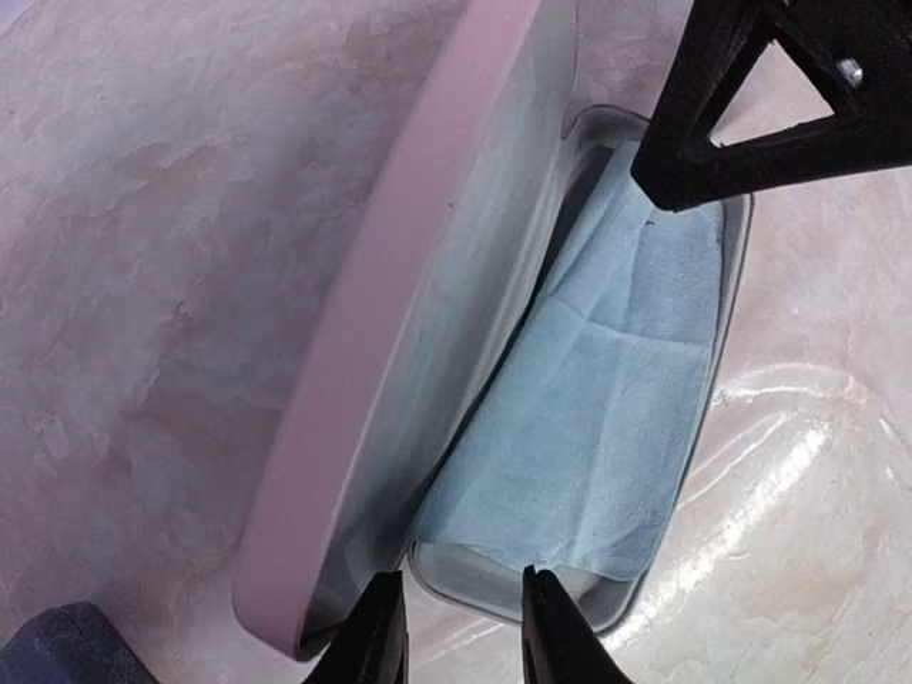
- How much reach is still needed along the approach axis to get level with the light-blue cloth at (x=562, y=473)? No need to be exact. Reply in plain English.
- That'd be 51 millimeters.
- Left/right offset of the light-blue cloth at (x=562, y=473) with respect to the end effector? No need to be exact. Reply in plain English.
- 30 millimeters right.
